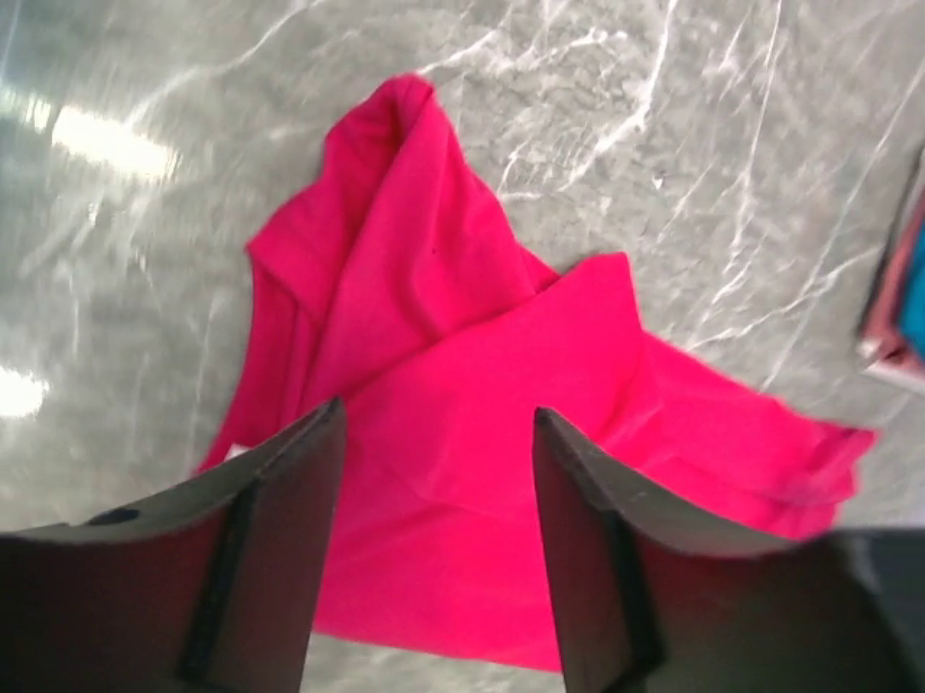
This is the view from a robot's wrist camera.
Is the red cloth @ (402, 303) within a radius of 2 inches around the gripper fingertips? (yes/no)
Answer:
no
